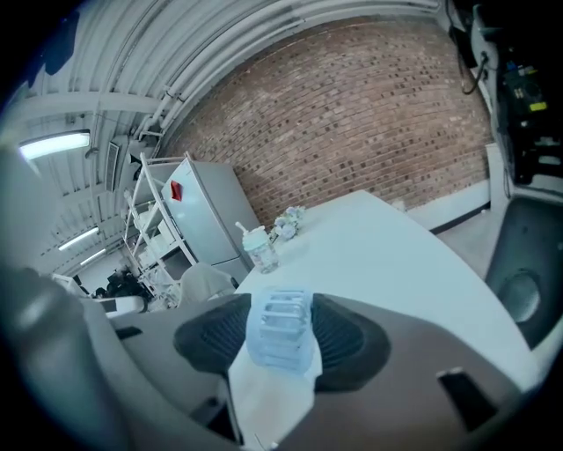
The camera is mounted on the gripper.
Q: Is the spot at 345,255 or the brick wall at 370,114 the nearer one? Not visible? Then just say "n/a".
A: the spot at 345,255
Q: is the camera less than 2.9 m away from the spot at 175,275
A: yes
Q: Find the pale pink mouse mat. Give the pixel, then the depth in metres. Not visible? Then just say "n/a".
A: n/a
